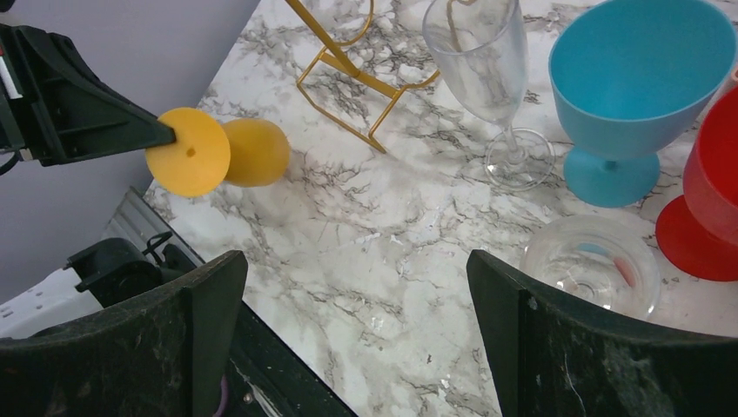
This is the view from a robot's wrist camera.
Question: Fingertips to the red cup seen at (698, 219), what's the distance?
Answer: 201 millimetres

